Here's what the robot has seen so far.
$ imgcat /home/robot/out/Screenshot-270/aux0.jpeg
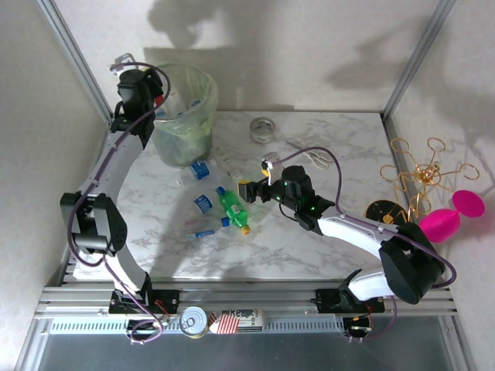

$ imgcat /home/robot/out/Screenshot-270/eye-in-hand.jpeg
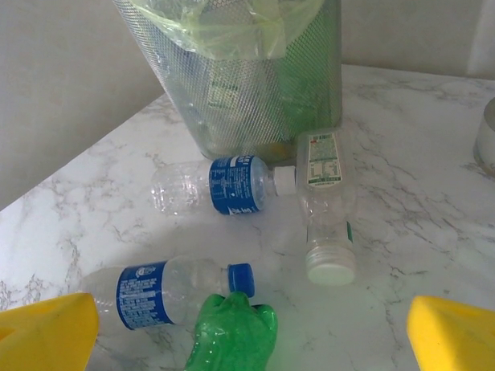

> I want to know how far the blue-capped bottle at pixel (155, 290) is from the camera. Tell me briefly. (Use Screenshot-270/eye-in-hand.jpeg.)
Estimated at 10.2in.
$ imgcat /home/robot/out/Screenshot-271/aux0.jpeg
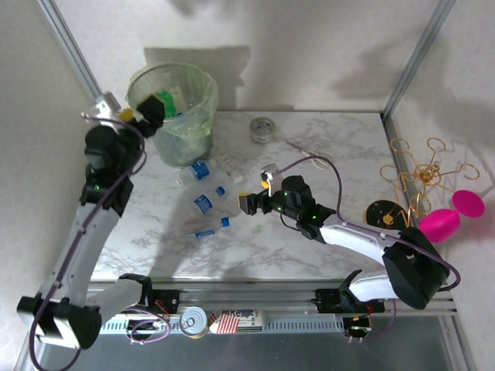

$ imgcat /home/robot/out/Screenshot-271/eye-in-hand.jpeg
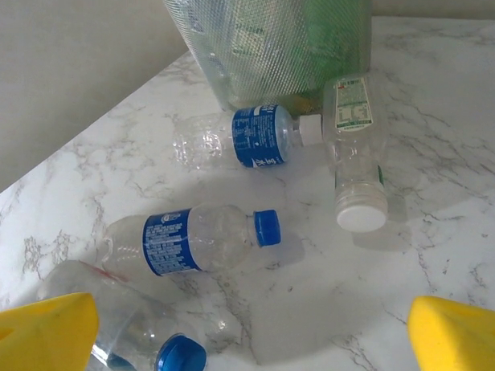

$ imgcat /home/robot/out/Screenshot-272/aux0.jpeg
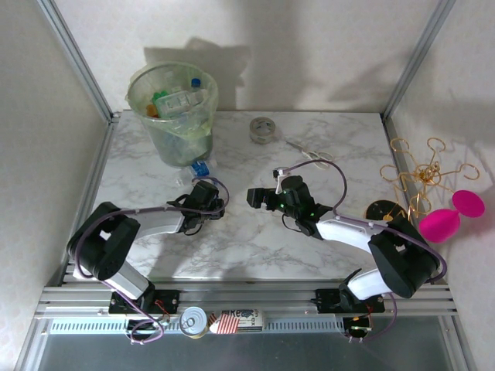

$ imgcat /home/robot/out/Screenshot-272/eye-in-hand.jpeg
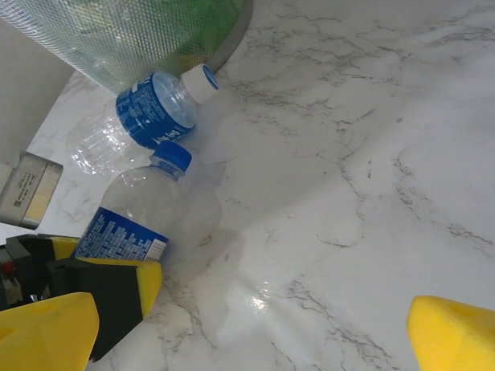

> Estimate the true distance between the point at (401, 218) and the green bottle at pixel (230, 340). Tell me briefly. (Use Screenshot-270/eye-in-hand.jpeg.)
Close to 7.8in.
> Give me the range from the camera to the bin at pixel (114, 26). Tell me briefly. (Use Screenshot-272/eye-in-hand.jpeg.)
I'd say 11.0in.
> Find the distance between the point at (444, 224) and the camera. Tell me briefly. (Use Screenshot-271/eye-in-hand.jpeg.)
Looks like 9.9in.
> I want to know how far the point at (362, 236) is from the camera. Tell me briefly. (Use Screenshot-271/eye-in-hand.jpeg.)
It's about 10.5in away.
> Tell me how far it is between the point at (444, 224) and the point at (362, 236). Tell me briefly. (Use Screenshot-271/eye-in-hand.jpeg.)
approx 2.6in
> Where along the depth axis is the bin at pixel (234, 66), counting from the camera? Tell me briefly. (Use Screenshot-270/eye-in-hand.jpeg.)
Around 11.4in.
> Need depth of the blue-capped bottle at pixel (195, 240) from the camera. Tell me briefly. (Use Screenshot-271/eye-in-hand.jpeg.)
The camera is 10.1in from the blue-capped bottle at pixel (195, 240).
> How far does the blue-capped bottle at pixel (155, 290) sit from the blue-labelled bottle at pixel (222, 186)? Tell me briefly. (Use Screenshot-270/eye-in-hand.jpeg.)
Around 4.8in, point to point.
